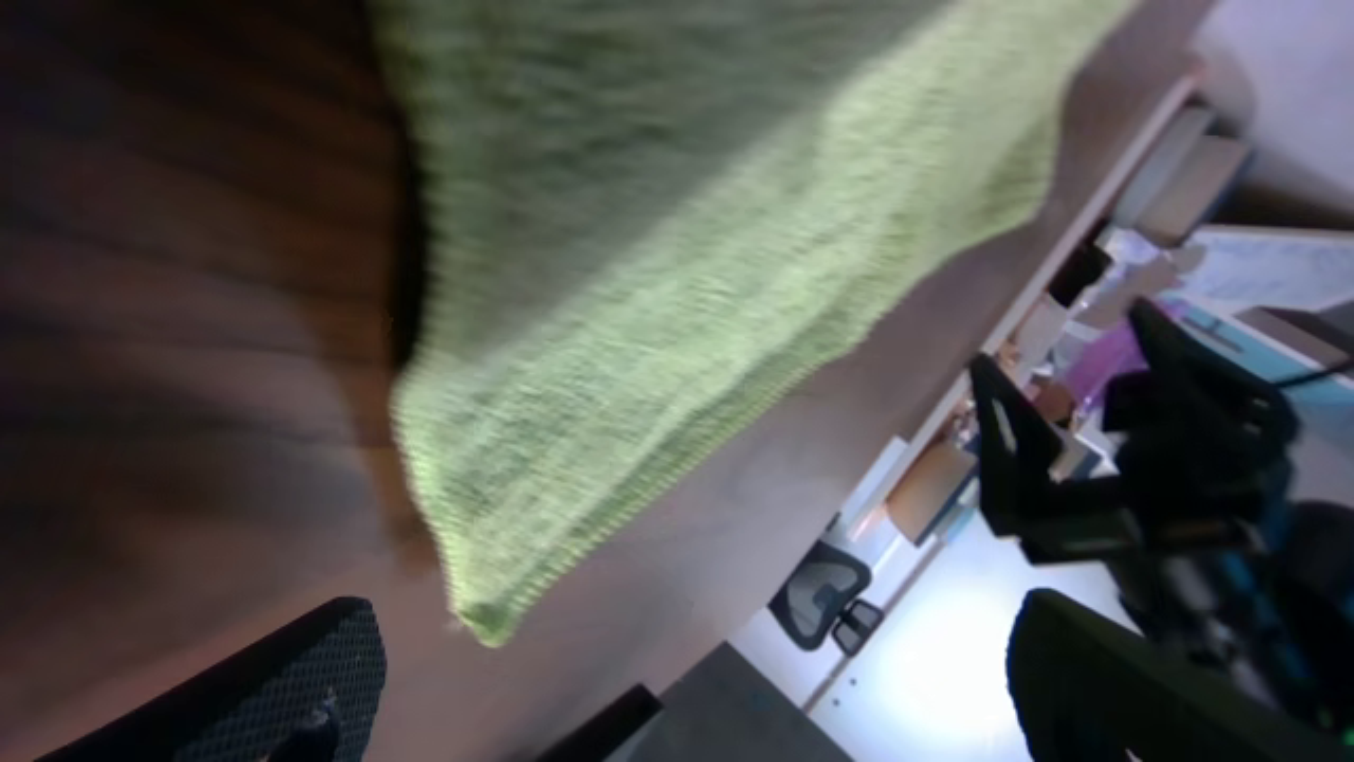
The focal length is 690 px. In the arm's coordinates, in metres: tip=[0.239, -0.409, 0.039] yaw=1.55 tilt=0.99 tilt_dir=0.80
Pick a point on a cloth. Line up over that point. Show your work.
Cloth: pixel (711, 166)
Spot straight below the gripper: (483, 442)
Offset right in the picture ~ 0.059 m
Offset up in the picture ~ 0.014 m
Picture right, in the arm's axes = (cos(yaw), sin(yaw)) = (cos(1.55), sin(1.55)) = (0.021, 1.000)
Picture up, in the arm's axes = (-sin(yaw), cos(yaw)) = (-1.000, 0.021)
Move = offset right * picture right + offset up * picture up = 0.059 * (0.021, 1.000) + 0.014 * (-1.000, 0.021) = (-0.013, 0.059) m
New position = tip + move = (0.239, -0.409) + (-0.013, 0.059) = (0.226, -0.350) m
Length of the move = sqrt((-0.013)**2 + 0.059**2) = 0.060 m
Lined up before moving (within 0.02 m)? 0.060 >= 0.02, so no
